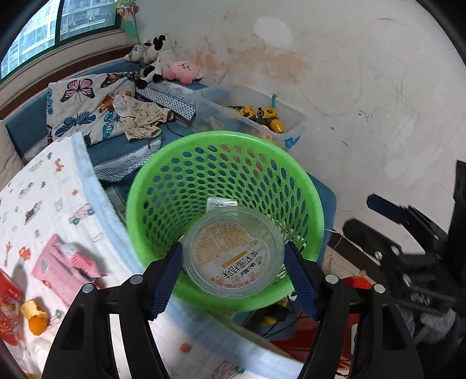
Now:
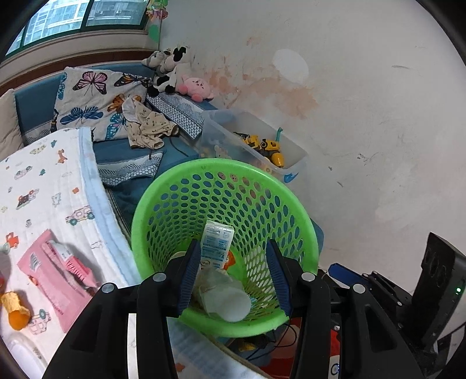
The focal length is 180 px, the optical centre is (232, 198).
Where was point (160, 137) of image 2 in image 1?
[156, 125]
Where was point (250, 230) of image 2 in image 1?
[253, 199]
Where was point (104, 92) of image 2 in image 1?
[92, 96]
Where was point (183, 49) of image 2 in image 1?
[163, 36]
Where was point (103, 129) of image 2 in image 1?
[99, 130]
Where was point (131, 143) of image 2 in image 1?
[129, 137]
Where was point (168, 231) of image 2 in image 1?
[169, 213]
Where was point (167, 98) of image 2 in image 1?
[156, 87]
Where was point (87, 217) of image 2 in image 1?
[88, 213]
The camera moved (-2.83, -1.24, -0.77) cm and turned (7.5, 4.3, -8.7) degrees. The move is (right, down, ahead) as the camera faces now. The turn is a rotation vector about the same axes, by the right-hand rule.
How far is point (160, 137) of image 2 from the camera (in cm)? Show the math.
Same point in image 1: (156, 125)
Lens distortion: too large to triangulate
Depth by eye ≈ 88.3 cm
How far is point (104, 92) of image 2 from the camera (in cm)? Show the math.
Same point in image 1: (92, 96)
Lens distortion: too large to triangulate
Depth by eye ≈ 66.6 cm
